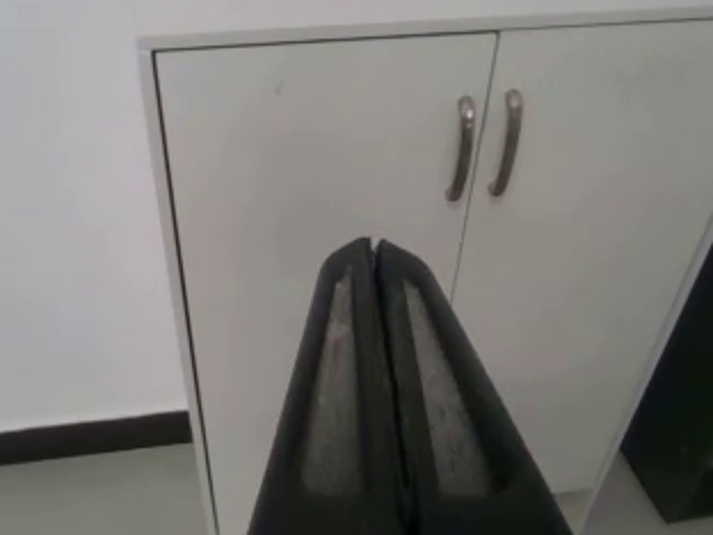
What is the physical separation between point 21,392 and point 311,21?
87.0 cm

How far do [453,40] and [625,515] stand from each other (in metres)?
0.97

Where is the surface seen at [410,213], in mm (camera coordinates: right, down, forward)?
(49, -50, 710)

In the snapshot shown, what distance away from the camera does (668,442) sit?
1226 millimetres

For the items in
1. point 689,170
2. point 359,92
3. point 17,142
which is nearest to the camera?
point 359,92

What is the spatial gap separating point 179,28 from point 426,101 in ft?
0.69

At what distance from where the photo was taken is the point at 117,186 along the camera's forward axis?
97.9 cm

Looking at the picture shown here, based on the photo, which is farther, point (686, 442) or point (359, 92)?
point (686, 442)

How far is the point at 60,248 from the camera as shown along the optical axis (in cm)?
101.6

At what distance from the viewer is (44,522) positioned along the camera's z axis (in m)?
1.17

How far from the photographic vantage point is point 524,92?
0.66 meters

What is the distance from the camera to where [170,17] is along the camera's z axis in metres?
0.56

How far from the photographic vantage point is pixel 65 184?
0.96 m

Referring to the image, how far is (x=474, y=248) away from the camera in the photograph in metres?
0.76

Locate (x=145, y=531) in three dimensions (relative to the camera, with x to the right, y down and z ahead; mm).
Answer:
(-343, 429, 1177)

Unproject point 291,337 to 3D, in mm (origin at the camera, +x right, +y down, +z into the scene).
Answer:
(-68, 72, 764)

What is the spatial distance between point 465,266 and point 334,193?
0.18m

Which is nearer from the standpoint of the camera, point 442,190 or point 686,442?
point 442,190

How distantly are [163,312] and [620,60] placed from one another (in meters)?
0.74

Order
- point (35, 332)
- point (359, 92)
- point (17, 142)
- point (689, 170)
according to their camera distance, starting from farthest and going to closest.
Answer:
point (35, 332), point (17, 142), point (689, 170), point (359, 92)

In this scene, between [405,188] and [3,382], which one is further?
[3,382]

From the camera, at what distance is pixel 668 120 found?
2.364 feet

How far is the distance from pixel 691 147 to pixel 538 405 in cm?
37.2
